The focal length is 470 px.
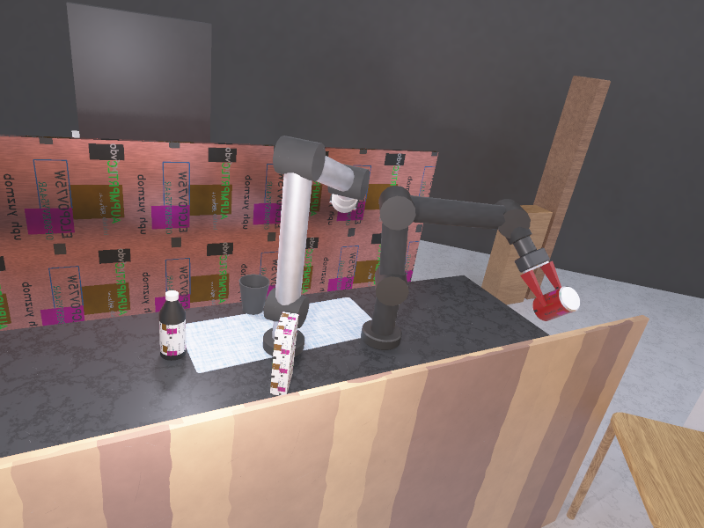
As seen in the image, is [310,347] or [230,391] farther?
[310,347]

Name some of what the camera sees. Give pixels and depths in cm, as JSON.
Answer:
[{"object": "cup", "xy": [253, 295], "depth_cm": 140.0}, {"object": "can", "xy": [557, 304], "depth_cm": 129.9}, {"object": "bottle", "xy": [172, 327], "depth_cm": 115.8}, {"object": "box", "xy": [283, 353], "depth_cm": 108.4}]

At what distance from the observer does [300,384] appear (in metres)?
1.18

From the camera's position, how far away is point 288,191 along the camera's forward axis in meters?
1.09

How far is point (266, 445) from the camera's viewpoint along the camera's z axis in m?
0.83

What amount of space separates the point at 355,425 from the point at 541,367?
1.673ft

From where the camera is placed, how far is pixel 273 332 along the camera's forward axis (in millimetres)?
1275

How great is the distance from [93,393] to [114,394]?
0.146 feet

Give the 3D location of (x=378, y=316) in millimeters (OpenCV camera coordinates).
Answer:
(76, 149, 1350)

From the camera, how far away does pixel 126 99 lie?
2.11 m

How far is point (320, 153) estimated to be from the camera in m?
1.07

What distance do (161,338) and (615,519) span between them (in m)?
1.66

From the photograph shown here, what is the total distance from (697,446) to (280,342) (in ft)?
4.19

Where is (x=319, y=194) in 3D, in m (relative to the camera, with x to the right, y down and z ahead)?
(-0.129, -0.270, 1.850)

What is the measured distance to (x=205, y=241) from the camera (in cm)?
171.9

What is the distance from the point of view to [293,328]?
1080mm

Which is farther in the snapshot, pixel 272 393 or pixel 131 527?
pixel 272 393

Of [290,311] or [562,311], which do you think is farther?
[562,311]
